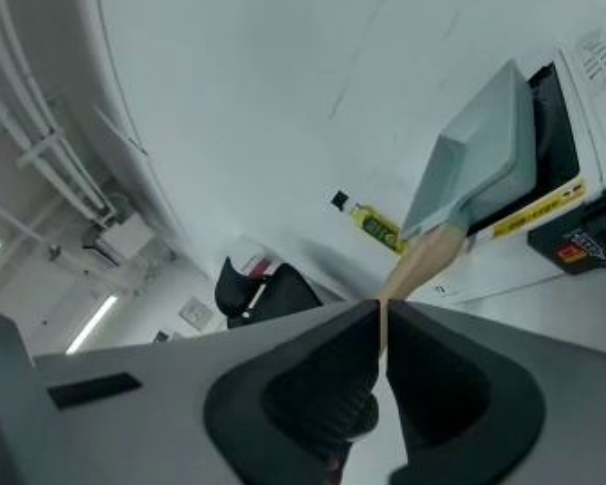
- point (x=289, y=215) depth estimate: 104.8 centimeters.
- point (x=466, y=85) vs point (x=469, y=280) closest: Point (x=469, y=280).
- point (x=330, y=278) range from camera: 141.3 centimeters.
